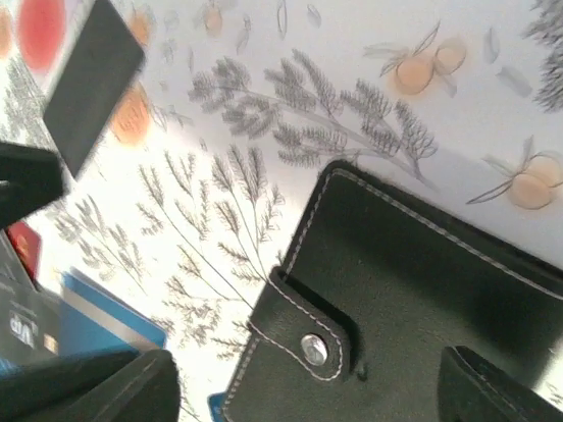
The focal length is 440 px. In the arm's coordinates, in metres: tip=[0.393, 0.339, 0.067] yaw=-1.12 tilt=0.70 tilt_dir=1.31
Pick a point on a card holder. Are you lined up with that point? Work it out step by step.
Card holder: pixel (396, 283)
Going straight down, the gripper lands at: (379, 334)
Gap right in the image ~ 0.005 m
Gap up in the image ~ 0.014 m
Image right, in the arm's axes = (cos(yaw), sin(yaw)) = (cos(-1.12), sin(-1.12)) = (0.436, -0.900)
Image up, in the arm's axes = (-sin(yaw), cos(yaw)) = (0.900, 0.436)
Move = gap right * image right + gap up * image up = 0.005 * (0.436, -0.900) + 0.014 * (0.900, 0.436) = (0.015, 0.002) m
Target = tip + move = (0.393, 0.339) + (0.015, 0.002) = (0.408, 0.341) m
Distance to move = sqrt(0.015**2 + 0.002**2) = 0.015 m
Lined up (within 0.02 m)? 0.015 < 0.02, so yes
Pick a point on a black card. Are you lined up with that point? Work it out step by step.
Black card: pixel (108, 56)
Going straight down, the gripper lands at: (379, 334)
Gap right in the image ~ -0.147 m
Gap up in the image ~ 0.111 m
Image right, in the arm's axes = (cos(yaw), sin(yaw)) = (cos(-1.12), sin(-1.12)) = (0.436, -0.900)
Image up, in the arm's axes = (-sin(yaw), cos(yaw)) = (0.900, 0.436)
Move = gap right * image right + gap up * image up = -0.147 * (0.436, -0.900) + 0.111 * (0.900, 0.436) = (0.036, 0.181) m
Target = tip + move = (0.393, 0.339) + (0.036, 0.181) = (0.429, 0.520) m
Distance to move = sqrt(0.036**2 + 0.181**2) = 0.185 m
Lined up (within 0.02 m)? 0.185 >= 0.02, so no
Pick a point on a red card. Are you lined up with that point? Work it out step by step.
Red card: pixel (23, 238)
Going straight down, the gripper lands at: (379, 334)
Gap right in the image ~ -0.248 m
Gap up in the image ~ 0.019 m
Image right, in the arm's axes = (cos(yaw), sin(yaw)) = (cos(-1.12), sin(-1.12)) = (0.436, -0.900)
Image up, in the arm's axes = (-sin(yaw), cos(yaw)) = (0.900, 0.436)
Move = gap right * image right + gap up * image up = -0.248 * (0.436, -0.900) + 0.019 * (0.900, 0.436) = (-0.091, 0.231) m
Target = tip + move = (0.393, 0.339) + (-0.091, 0.231) = (0.302, 0.570) m
Distance to move = sqrt((-0.091)**2 + 0.231**2) = 0.248 m
Lined up (within 0.02 m)? 0.248 >= 0.02, so no
